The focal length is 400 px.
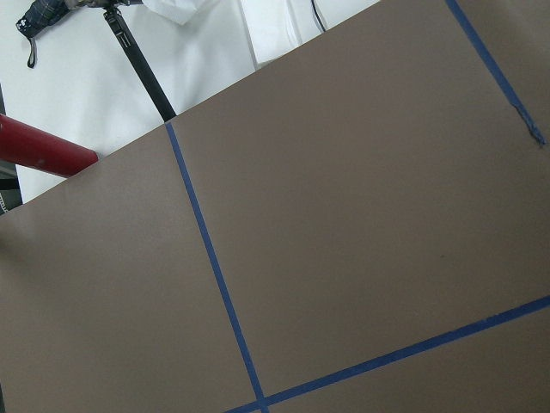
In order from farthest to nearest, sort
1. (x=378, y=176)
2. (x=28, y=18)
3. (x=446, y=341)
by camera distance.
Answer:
(x=28, y=18) > (x=378, y=176) > (x=446, y=341)

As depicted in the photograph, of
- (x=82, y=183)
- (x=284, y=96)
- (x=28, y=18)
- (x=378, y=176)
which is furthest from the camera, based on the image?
(x=28, y=18)

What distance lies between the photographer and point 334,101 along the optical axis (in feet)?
1.66

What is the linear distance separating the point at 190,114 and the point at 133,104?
8.52 inches

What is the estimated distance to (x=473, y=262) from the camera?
1.416ft

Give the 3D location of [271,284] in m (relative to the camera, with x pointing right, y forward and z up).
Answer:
(-0.004, 0.498, -0.094)

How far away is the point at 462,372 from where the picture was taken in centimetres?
41.9

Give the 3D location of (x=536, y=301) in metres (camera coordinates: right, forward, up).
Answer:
(0.267, 0.408, -0.095)

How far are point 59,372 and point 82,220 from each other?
0.22 meters

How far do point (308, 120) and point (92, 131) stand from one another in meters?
0.45

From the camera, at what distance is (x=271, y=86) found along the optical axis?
1.759ft

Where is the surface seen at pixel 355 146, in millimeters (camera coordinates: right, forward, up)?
(98, 489, 76)

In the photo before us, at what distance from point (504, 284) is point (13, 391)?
0.69 metres

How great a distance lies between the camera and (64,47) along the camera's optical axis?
80.7 cm

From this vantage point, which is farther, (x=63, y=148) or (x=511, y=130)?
(x=63, y=148)

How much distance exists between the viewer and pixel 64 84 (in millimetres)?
792

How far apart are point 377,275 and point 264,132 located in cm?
23.3

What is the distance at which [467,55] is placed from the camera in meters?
0.46

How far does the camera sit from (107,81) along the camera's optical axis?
0.76 meters

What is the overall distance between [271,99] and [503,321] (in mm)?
377

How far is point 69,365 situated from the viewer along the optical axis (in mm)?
574

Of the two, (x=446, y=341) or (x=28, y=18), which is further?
(x=28, y=18)

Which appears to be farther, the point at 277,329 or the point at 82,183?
the point at 82,183
